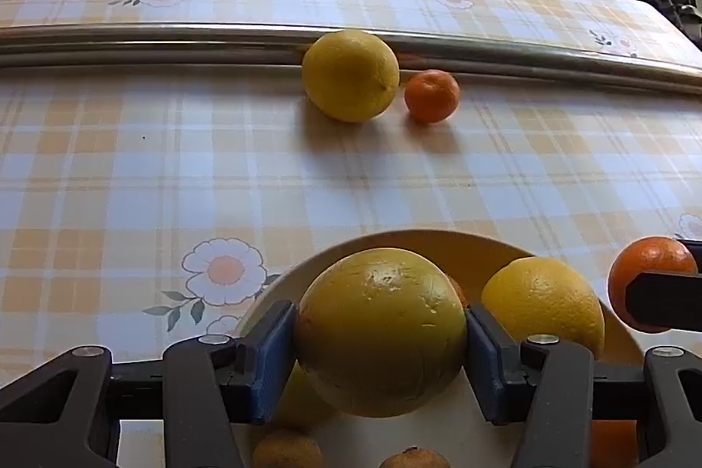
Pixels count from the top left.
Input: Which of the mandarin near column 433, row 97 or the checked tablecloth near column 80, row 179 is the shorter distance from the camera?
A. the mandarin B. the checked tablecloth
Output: B.
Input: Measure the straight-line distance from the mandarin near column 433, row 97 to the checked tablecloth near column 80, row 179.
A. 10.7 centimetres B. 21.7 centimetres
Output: B.
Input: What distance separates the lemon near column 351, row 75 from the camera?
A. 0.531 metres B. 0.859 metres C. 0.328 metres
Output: C.
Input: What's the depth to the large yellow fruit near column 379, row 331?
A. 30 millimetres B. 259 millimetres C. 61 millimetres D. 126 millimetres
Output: D.
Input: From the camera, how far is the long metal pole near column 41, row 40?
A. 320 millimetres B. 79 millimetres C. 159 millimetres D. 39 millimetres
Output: A.
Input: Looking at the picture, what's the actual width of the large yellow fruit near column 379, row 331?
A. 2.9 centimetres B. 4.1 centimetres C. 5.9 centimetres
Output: B.
